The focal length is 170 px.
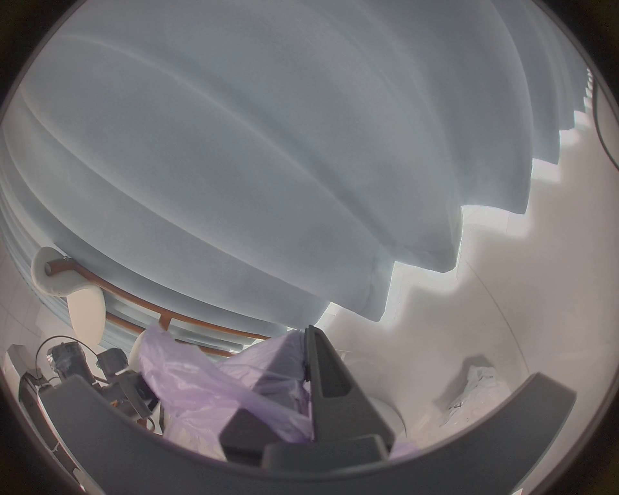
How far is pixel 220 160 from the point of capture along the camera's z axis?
0.14 meters

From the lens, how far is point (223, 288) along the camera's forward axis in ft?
0.97

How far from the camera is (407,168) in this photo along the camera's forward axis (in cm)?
12.3

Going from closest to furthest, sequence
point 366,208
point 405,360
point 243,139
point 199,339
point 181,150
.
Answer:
point 181,150
point 243,139
point 366,208
point 405,360
point 199,339

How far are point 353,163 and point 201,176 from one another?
143 millimetres

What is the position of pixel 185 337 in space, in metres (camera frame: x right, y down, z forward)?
(-0.475, 0.347, 0.500)

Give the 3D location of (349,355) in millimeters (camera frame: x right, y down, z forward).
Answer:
(100, 265, 358)

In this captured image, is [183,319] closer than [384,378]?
No

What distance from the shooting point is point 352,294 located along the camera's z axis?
25.0 cm

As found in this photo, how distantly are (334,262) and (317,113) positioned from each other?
6.62 inches

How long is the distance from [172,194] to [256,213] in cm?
7.8

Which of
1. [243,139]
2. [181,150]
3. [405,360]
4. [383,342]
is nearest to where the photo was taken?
[181,150]

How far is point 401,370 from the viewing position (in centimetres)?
25.5

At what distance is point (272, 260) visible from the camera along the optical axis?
16.9cm

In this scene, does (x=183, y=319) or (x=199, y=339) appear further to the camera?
(x=199, y=339)

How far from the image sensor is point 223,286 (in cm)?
29.7

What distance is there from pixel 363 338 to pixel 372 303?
134 millimetres

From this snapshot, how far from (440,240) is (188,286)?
1.361 ft

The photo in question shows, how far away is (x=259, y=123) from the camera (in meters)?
0.14

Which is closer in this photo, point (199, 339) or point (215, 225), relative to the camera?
point (215, 225)

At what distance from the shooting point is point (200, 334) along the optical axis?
51.4cm

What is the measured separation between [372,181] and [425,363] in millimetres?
330

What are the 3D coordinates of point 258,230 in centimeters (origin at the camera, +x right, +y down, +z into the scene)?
(-4.9, -1.6, 15.7)
